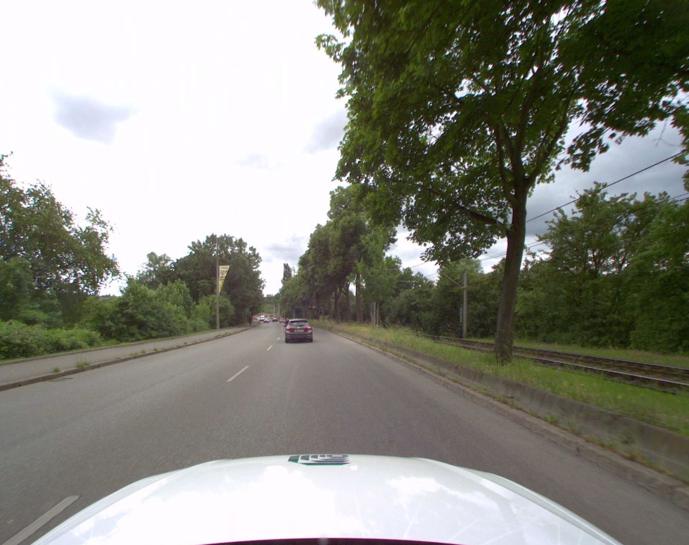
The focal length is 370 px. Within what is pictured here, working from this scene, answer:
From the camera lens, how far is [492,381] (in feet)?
22.1

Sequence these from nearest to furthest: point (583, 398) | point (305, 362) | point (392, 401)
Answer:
point (583, 398)
point (392, 401)
point (305, 362)

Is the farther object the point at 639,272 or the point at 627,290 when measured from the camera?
the point at 627,290

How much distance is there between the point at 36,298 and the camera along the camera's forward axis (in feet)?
80.6

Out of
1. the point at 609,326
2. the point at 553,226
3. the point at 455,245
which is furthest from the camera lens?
the point at 553,226

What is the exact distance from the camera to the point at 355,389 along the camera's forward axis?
760cm

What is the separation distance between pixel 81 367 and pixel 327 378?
779cm

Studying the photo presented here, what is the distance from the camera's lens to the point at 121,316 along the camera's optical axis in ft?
73.6

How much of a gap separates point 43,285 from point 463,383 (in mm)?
36621

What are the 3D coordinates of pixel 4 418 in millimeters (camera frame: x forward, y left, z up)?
(5223, 5476, -2293)

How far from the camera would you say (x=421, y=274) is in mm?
70643

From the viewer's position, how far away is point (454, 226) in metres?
14.6

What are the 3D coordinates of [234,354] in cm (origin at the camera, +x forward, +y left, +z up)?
(1533, 482, -350)

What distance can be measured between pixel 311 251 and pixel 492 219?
26.9m

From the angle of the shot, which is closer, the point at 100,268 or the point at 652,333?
the point at 652,333

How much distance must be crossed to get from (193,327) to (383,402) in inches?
1291

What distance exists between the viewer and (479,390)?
22.3ft

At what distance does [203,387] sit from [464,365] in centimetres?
591

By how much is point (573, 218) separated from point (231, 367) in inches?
1012

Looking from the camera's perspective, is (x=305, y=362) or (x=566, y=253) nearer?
(x=305, y=362)

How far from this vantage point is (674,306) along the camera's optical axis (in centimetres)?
2083

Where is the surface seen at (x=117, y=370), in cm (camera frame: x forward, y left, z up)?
(1057, 709, -296)

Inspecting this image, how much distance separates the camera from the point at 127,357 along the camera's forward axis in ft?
43.3
